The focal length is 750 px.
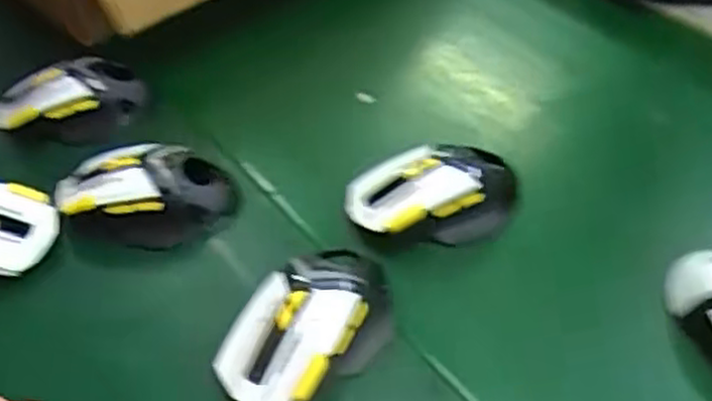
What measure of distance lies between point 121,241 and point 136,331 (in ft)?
0.200

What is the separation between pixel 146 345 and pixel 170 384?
3.0cm

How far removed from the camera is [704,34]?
22.77 inches

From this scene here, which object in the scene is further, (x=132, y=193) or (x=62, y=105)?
(x=62, y=105)

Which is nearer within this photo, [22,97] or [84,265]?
[84,265]

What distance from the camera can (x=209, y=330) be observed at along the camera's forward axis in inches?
19.11

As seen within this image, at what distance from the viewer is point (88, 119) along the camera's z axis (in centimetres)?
57.8

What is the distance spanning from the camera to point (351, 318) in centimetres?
41.3

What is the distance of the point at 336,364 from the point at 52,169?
30.9 cm

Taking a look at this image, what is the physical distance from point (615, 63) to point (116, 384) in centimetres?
46.2

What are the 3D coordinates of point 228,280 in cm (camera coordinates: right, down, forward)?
(-8.4, 5.3, 49.5)

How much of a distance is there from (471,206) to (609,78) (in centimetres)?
22.4

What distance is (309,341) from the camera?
0.405 meters

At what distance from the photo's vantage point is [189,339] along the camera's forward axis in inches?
19.04

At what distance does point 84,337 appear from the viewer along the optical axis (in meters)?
0.484

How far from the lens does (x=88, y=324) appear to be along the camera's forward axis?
485mm

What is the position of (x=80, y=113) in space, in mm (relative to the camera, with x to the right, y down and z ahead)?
(-209, -66, 572)

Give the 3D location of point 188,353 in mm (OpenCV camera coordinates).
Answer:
(-108, 98, 484)

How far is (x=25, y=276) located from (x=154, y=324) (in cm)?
8.9

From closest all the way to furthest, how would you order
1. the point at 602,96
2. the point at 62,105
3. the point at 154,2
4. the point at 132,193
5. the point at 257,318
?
the point at 257,318 < the point at 132,193 < the point at 62,105 < the point at 602,96 < the point at 154,2

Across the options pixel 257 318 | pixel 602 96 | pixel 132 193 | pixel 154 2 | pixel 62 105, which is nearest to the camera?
pixel 257 318

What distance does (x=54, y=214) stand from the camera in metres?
0.500

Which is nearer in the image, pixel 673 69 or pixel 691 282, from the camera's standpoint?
pixel 691 282
